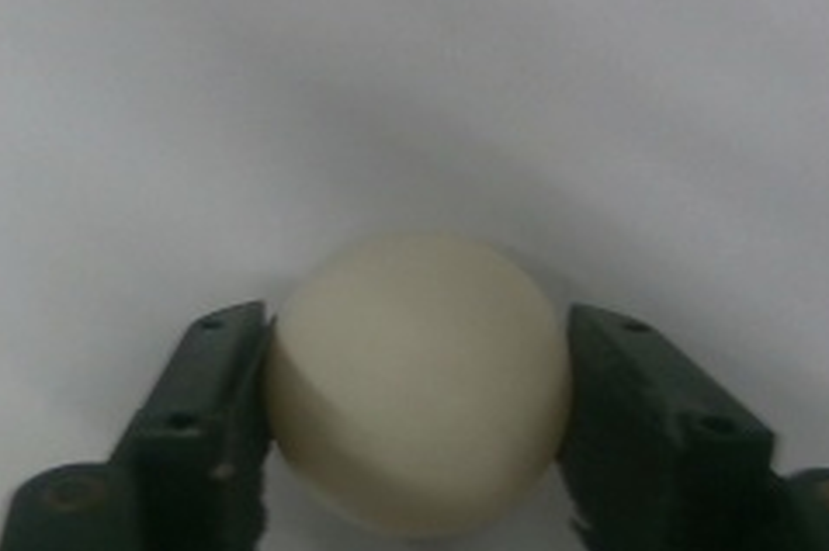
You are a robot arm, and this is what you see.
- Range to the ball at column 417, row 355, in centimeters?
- ~8.4 centimeters
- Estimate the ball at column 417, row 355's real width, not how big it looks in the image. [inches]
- ~1.4 inches
